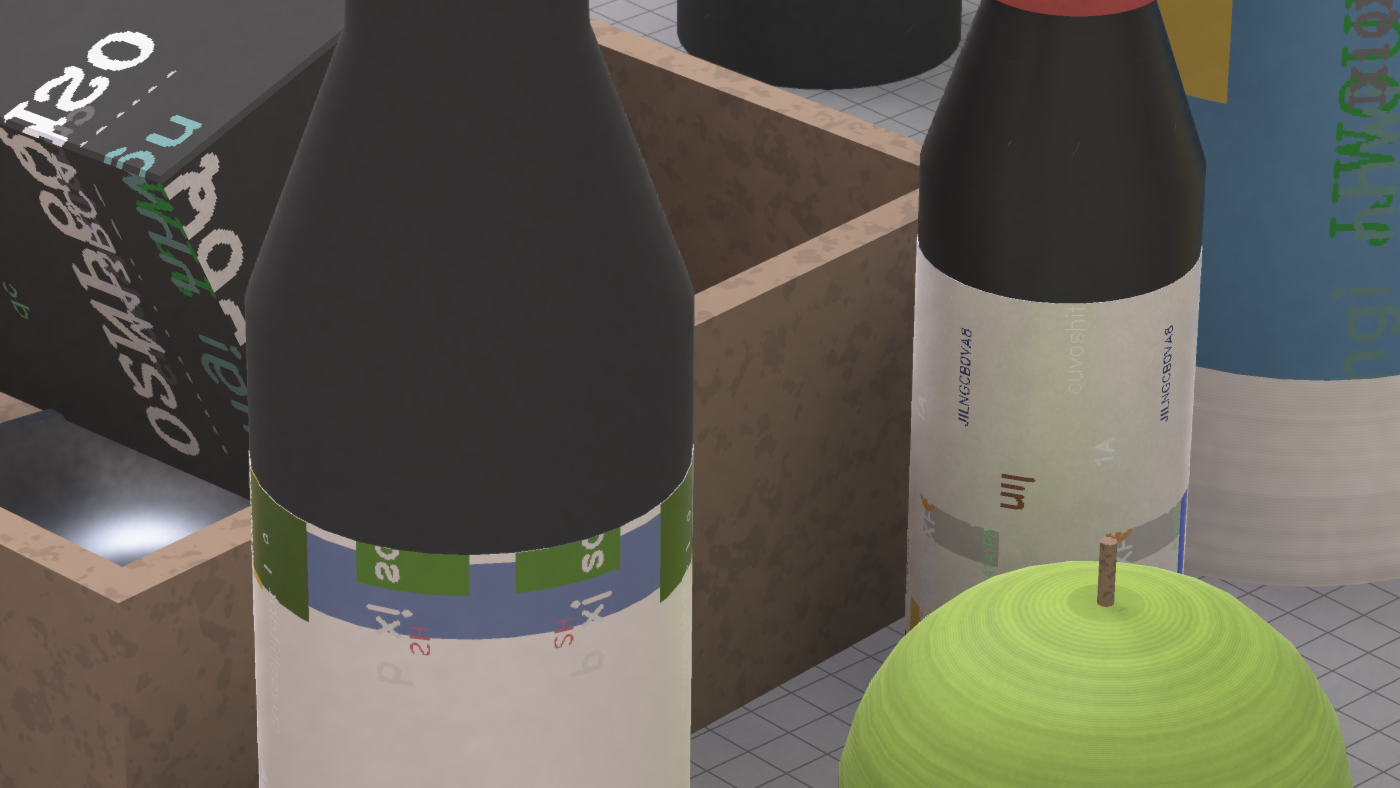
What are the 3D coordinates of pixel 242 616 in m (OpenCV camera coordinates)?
(-0.067, 0.033, 0.805)

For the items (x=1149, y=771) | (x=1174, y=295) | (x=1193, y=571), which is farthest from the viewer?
(x=1193, y=571)

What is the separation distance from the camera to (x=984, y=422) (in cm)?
86.2

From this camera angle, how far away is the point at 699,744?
2.941ft

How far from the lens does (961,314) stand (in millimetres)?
857

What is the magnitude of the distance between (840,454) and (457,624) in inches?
7.67

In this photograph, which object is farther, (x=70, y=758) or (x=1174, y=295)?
(x=1174, y=295)

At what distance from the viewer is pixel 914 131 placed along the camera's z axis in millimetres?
1112

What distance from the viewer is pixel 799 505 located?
0.901 m

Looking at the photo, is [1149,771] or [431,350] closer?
[431,350]

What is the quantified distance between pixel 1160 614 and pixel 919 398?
92 millimetres

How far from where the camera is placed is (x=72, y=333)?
908mm

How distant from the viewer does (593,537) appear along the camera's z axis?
2.361ft

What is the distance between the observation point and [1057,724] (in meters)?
0.778

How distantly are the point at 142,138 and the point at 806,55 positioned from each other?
29.5 cm

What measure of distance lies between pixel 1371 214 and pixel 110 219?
0.691 ft

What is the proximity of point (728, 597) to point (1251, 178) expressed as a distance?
112 mm

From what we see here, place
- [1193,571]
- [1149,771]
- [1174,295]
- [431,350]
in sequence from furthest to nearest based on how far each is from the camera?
[1193,571] → [1174,295] → [1149,771] → [431,350]

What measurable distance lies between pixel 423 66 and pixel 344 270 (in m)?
0.029

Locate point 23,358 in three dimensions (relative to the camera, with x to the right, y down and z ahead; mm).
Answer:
(-115, -6, 932)

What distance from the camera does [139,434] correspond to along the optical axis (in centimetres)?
91.6

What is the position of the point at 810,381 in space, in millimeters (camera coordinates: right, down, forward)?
(18, -2, 893)
